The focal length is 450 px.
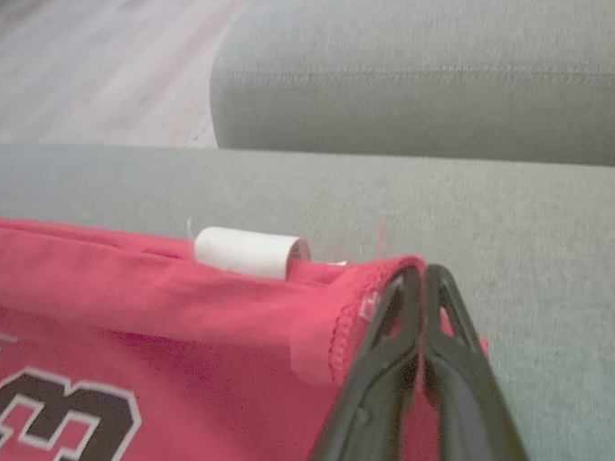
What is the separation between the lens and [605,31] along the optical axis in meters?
0.35

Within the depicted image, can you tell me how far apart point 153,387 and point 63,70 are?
4.901ft

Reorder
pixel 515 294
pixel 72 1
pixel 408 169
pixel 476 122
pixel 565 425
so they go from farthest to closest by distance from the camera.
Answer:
1. pixel 72 1
2. pixel 476 122
3. pixel 408 169
4. pixel 515 294
5. pixel 565 425

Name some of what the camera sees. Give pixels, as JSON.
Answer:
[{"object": "white label", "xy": [248, 251]}]

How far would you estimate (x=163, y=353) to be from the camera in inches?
8.18

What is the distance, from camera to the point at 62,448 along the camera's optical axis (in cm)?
19.3

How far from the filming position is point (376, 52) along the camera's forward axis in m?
0.43

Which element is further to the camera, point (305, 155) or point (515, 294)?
point (305, 155)

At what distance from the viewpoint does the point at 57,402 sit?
0.21m

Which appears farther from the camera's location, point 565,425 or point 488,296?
point 488,296

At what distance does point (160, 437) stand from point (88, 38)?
166.6 cm

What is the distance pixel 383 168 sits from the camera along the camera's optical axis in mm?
292

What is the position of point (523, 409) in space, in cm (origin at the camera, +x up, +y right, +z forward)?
(-6.7, 7.9, 15.0)

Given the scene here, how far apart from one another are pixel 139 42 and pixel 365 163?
136.5cm

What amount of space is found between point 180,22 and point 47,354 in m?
1.47

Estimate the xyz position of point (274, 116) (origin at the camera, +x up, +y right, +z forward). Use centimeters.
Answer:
(11.8, -3.1, 48.4)

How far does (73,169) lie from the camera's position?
0.37m

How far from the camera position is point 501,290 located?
0.622ft
